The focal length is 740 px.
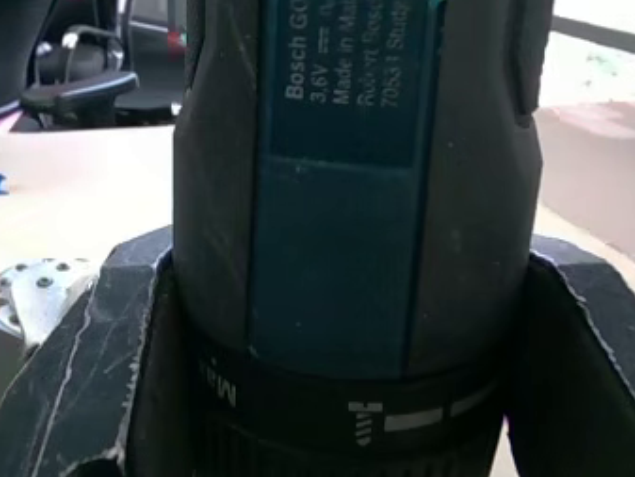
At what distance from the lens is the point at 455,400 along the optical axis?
3.01 inches

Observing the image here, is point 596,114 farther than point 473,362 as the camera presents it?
Yes

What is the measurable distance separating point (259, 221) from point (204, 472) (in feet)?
0.11

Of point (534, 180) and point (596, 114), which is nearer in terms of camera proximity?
point (534, 180)

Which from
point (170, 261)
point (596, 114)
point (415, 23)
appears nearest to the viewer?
point (415, 23)

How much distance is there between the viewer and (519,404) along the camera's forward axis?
83mm

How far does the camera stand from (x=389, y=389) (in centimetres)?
7.3

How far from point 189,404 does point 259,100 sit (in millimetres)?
36

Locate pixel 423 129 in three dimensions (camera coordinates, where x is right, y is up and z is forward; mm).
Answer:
(9, 9, 63)

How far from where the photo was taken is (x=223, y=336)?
0.07 m

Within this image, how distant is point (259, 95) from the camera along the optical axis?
6.3cm

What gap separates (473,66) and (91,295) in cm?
4.3

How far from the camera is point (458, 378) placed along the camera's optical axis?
7.5 cm

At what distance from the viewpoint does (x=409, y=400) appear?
0.07 metres

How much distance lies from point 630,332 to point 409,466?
0.03 m

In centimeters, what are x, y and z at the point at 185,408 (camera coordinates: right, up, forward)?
(-1.4, -1.8, 8.0)

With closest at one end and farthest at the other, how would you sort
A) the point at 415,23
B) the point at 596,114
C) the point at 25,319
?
the point at 415,23 → the point at 25,319 → the point at 596,114

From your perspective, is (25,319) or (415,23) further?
(25,319)

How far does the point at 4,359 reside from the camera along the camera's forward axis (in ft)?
0.86

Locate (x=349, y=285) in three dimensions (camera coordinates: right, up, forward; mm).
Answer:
(3, -4, 68)

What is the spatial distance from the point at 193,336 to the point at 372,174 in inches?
1.05

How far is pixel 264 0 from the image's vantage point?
0.199 feet

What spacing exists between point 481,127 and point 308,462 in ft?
0.12
